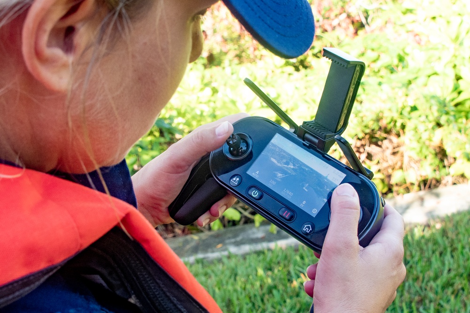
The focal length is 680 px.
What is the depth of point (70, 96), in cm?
42.5
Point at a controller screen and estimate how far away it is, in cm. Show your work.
Pixel: (295, 174)
Edges: (260, 155), (329, 193)
Size in the image = √((329 - 260)² + (193 - 155)²) = 79 px
Physical size ≈ 6.9 cm
Distance = focal length · physical size / size in the image = 680 · 6.9 / 79 = 59.4 cm
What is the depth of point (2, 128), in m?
0.42
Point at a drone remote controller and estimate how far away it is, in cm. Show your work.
Pixel: (289, 166)
Edges: (172, 217), (345, 141)
Size in the image = √((345 - 172)² + (217 - 141)²) = 189 px
Physical size ≈ 16.4 cm
Distance = focal length · physical size / size in the image = 680 · 16.4 / 189 = 59.0 cm
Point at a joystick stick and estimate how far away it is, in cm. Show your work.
Pixel: (237, 146)
Edges: (227, 157), (248, 135)
Size in the image = √((248 - 227)² + (157 - 135)²) = 30 px
Physical size ≈ 2.7 cm
Distance = focal length · physical size / size in the image = 680 · 2.7 / 30 = 61.2 cm
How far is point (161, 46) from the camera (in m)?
0.45
